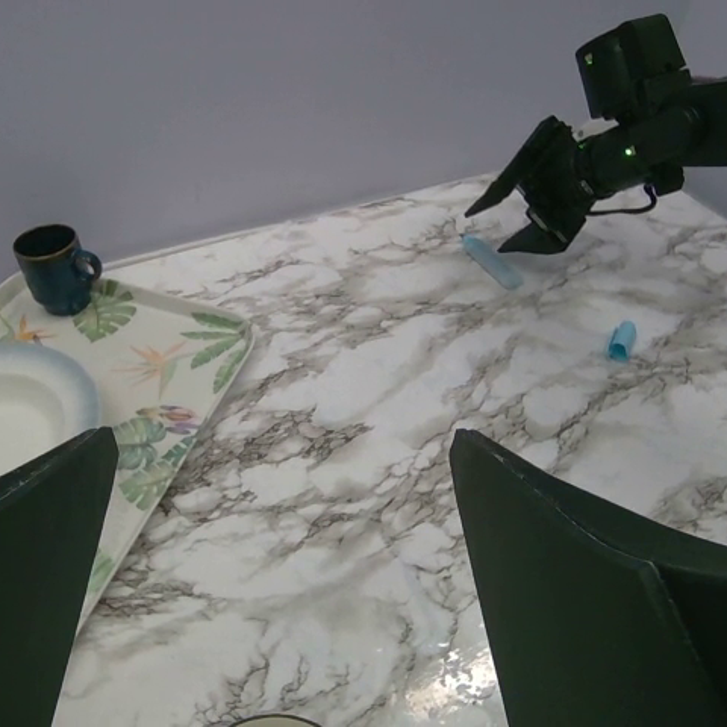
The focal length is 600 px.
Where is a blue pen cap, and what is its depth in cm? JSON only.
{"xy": [626, 333], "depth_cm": 58.5}
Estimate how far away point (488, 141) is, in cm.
80.2
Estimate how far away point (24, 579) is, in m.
0.103
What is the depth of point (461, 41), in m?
0.687
